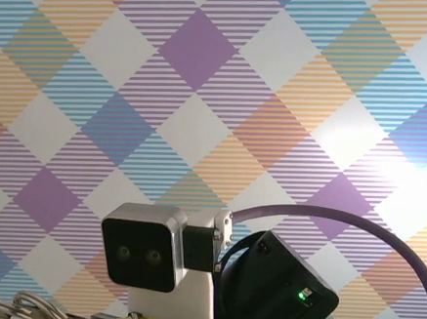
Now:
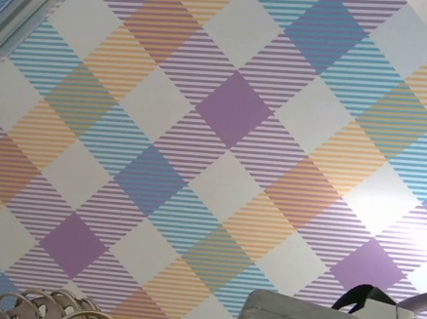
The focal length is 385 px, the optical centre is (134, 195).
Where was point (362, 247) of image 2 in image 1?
[331, 182]
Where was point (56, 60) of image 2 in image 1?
[10, 8]
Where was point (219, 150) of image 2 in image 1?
[185, 94]
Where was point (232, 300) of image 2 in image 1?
hidden
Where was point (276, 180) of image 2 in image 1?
[243, 121]
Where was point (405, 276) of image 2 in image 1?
[372, 208]
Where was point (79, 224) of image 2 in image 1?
[51, 178]
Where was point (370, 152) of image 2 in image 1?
[337, 86]
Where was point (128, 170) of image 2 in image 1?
[95, 120]
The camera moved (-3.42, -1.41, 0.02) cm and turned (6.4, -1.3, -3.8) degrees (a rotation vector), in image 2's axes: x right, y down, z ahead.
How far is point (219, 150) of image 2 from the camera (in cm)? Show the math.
Match in image 1: (185, 94)
Lens distortion: small
Without the rotation = (185, 94) rotated by (-6.4, 1.3, 3.8) degrees = (198, 142)
Parallax in x = 198 - 219 = -21 px
Pixels from centre = 198 - 134 = 64 px
Depth = (focal length * move right - pixels from centre * move ahead) / parallax = (385 * (-3.42) - 64 * 0.02) / (-21) = (-1316.7 - 1.28) / (-21) = -1317.98 / (-21) = 62.8 cm
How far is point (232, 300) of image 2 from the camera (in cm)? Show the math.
Match in image 1: hidden, so can't triangulate
Estimated depth: about 66.4 cm
